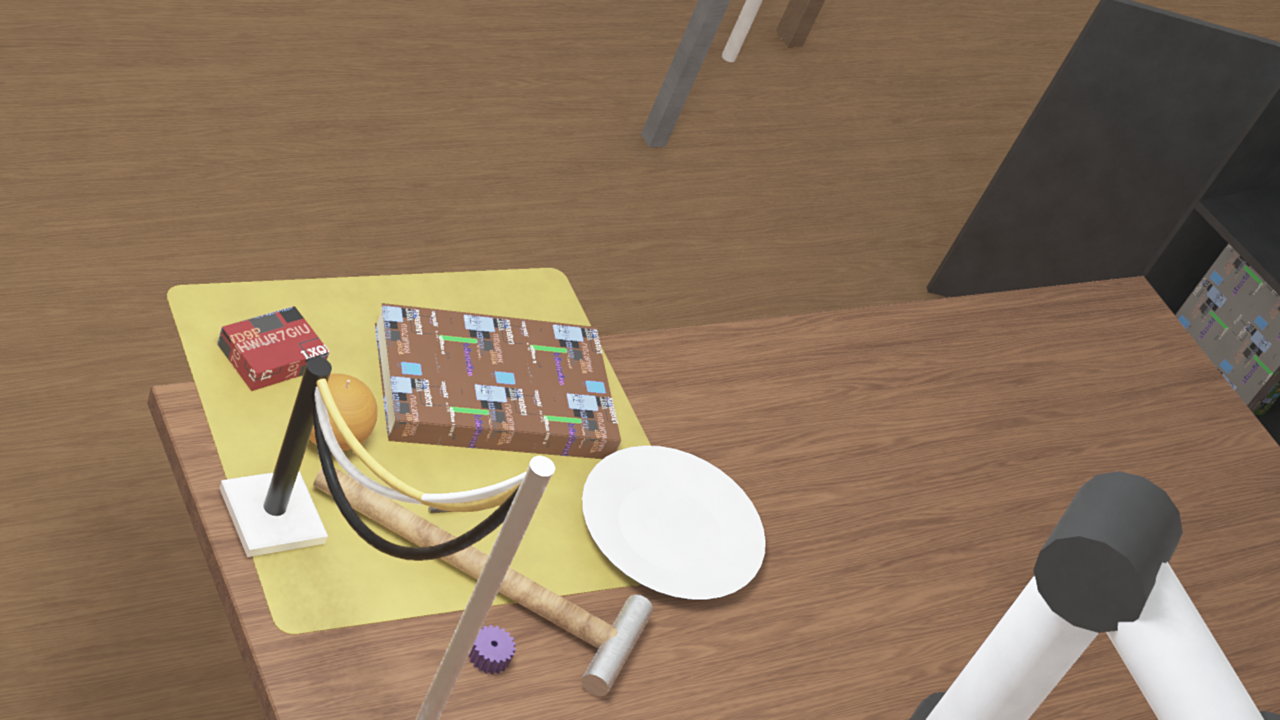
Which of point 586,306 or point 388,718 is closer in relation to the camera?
point 388,718

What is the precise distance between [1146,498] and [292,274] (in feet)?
5.537

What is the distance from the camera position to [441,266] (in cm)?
295.5

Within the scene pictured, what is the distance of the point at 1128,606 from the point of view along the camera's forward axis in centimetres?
139.5

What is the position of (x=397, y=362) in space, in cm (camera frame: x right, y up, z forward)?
(-24.1, -0.2, 186.8)

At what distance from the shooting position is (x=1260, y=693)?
1999 millimetres

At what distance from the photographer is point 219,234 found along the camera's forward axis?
2840 millimetres

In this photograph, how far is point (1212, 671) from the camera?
1386mm

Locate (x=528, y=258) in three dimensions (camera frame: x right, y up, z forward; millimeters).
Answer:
(-180, 164, 3037)

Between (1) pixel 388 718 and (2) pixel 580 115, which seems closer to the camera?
(1) pixel 388 718

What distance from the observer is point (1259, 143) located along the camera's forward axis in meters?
3.150

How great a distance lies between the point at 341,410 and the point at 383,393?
12.1cm

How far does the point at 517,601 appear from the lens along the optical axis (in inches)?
68.41

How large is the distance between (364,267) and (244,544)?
1252mm

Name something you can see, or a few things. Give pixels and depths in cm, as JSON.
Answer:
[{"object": "plate", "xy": [673, 522], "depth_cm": 188.0}, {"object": "box", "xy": [271, 347], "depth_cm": 183.0}]

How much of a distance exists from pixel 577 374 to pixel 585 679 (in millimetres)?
367

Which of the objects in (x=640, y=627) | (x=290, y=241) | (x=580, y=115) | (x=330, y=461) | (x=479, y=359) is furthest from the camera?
(x=580, y=115)

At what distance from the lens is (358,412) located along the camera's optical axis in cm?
176.3
